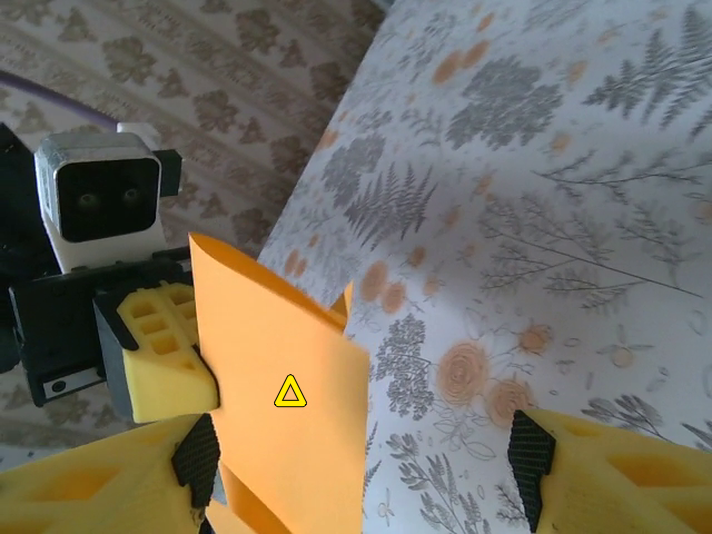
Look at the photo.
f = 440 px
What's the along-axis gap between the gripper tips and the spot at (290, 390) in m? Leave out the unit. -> 0.033
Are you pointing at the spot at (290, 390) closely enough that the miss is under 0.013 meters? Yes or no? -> No
